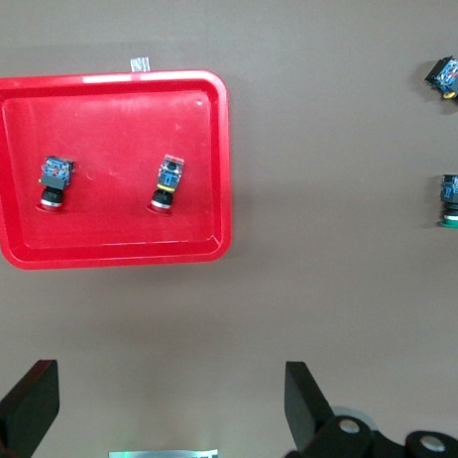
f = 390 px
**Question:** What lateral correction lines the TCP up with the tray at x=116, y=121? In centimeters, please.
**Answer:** 10.2 to the left

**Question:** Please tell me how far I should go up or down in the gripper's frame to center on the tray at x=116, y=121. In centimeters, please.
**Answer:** 17.2 up

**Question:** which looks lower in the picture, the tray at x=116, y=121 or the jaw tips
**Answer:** the jaw tips

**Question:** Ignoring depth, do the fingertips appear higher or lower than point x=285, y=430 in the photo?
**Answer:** higher

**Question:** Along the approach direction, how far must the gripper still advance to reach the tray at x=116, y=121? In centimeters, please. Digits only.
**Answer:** 38.4

